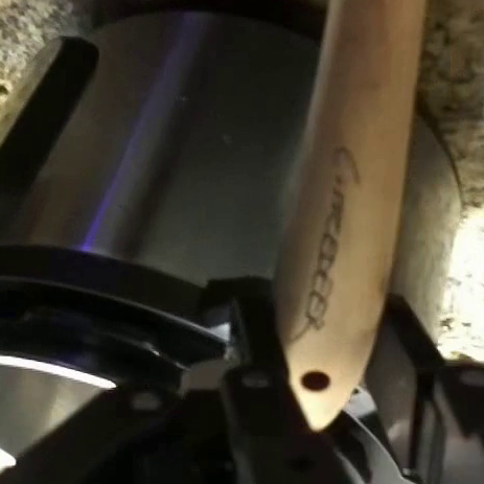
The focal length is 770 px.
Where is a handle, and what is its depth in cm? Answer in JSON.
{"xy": [338, 246], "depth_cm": 14.7}
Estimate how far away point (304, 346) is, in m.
0.152
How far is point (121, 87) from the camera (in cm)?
32.7
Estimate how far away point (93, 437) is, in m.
0.110
